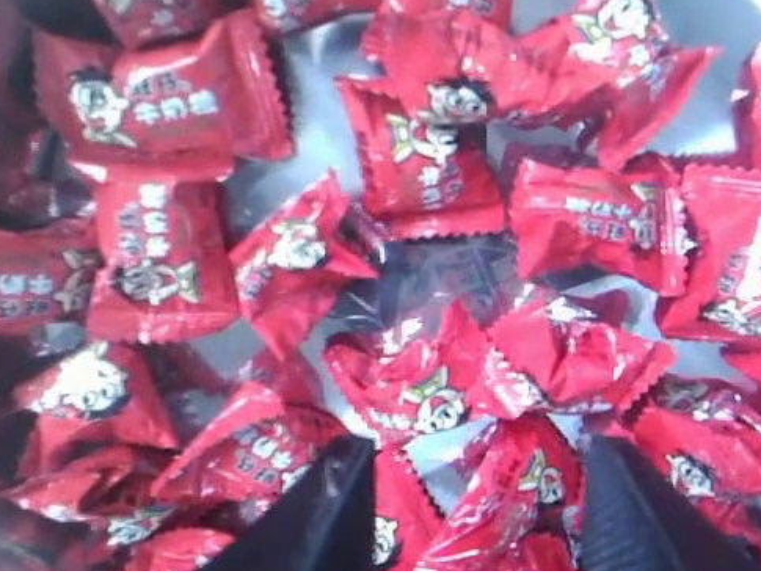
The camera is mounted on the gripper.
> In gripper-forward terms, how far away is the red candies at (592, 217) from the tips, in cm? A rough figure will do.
4 cm
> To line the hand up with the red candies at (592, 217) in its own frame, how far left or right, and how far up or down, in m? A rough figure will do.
0.02 m to the right; 0.03 m up
